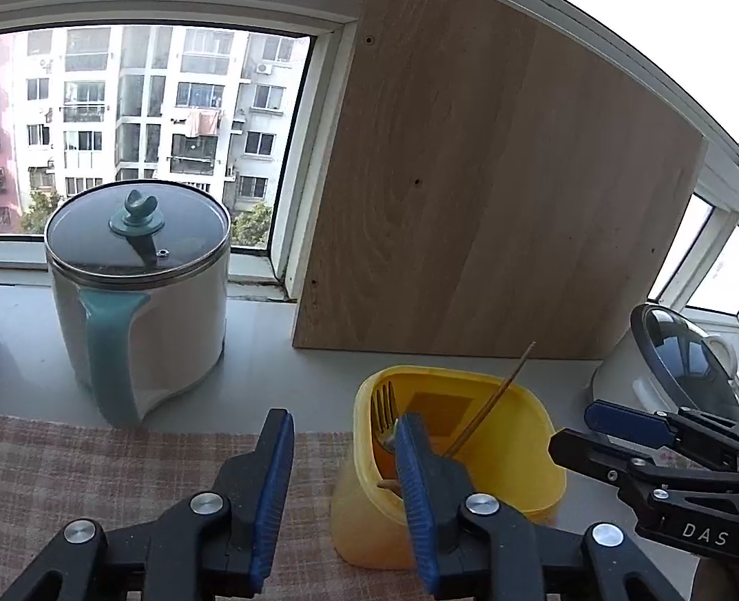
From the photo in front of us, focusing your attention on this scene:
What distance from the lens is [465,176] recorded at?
0.409m

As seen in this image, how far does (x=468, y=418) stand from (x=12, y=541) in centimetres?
38.5

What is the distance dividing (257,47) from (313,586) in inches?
19.84

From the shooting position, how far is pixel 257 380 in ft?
1.360

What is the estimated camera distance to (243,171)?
1.557ft

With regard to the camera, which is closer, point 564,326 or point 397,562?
point 397,562

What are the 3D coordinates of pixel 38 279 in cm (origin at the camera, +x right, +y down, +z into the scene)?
(-41.0, -3.1, 41.1)

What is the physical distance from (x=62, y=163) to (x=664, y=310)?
82.4 centimetres

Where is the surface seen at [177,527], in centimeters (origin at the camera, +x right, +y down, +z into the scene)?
(-3.6, 4.3, 6.6)

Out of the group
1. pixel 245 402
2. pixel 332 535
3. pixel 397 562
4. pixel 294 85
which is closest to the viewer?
pixel 397 562

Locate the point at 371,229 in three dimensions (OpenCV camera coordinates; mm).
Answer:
(2, -70, 415)

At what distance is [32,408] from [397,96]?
1.463 ft

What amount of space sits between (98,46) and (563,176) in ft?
1.750

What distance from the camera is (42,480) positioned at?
0.813 feet

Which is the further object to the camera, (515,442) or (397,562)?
(515,442)

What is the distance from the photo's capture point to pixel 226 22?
0.338 meters

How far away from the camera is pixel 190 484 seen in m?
0.303

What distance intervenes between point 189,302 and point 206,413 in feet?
0.390

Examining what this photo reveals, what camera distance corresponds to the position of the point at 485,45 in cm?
34.1

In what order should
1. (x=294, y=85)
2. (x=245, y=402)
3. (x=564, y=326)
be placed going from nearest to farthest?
1. (x=245, y=402)
2. (x=294, y=85)
3. (x=564, y=326)

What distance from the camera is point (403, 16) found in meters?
0.312

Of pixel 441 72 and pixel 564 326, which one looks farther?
pixel 564 326

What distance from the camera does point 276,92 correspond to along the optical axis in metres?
0.421
